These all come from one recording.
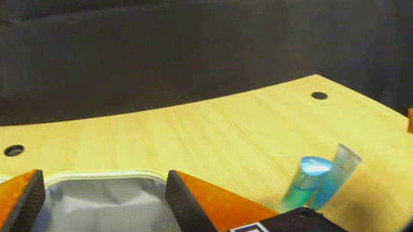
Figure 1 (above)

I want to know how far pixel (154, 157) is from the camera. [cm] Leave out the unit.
48.4
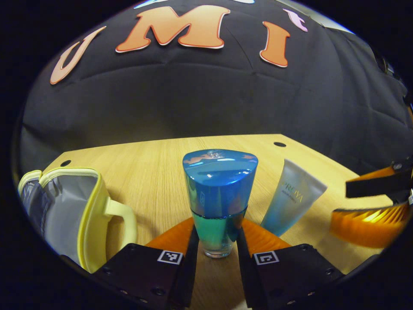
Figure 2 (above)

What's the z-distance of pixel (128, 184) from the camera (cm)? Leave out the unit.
25.7
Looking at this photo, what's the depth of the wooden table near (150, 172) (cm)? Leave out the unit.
30.3
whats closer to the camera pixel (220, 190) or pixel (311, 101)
pixel (220, 190)
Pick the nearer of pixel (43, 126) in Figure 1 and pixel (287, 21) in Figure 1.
pixel (43, 126) in Figure 1
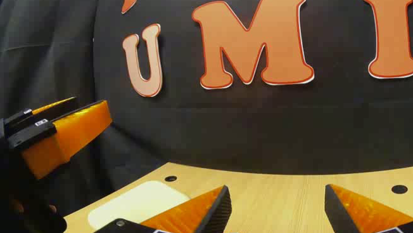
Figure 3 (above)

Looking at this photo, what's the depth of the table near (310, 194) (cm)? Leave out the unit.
52.6
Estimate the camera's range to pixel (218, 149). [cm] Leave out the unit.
70.8
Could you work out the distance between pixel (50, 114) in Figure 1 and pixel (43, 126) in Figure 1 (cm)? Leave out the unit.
4.9
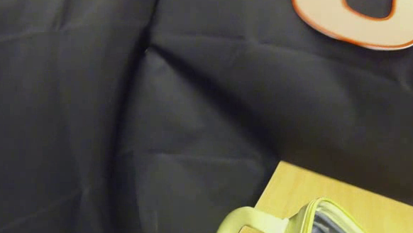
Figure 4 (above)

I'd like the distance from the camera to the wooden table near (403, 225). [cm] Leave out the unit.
32.7
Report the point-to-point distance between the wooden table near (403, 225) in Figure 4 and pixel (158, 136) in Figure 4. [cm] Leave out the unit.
70.9
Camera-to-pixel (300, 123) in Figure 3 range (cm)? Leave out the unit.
53.5
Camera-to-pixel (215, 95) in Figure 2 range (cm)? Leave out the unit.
44.6
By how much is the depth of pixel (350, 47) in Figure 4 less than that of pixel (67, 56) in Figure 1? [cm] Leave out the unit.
8.8
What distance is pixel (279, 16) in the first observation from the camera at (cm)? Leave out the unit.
63.7
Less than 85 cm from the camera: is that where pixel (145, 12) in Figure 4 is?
yes
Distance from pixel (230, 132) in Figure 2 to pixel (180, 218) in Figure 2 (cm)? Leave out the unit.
45.1
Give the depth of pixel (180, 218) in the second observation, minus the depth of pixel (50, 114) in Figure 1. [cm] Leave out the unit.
-36.0
